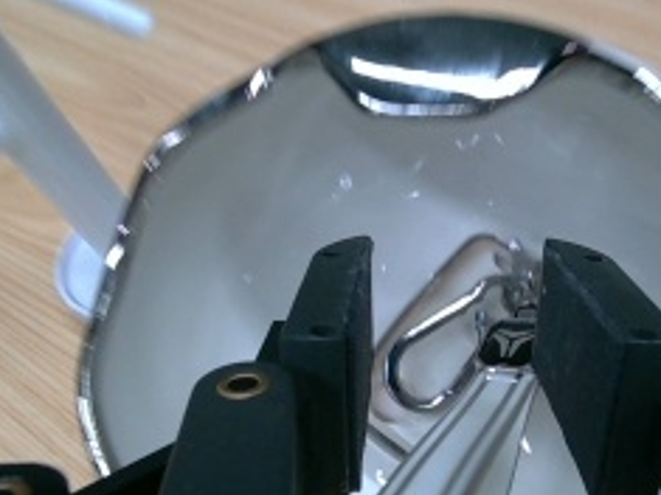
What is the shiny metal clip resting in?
The clip is resting in a shiny silver bowl.

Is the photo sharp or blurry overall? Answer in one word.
Blurry

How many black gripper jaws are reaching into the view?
There are two black gripper jaws.

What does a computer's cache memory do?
It keeps frequently used data close to the processor so it can be reached quickly.

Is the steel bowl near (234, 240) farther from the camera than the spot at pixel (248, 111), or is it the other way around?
That's the steel bowl near (234, 240).

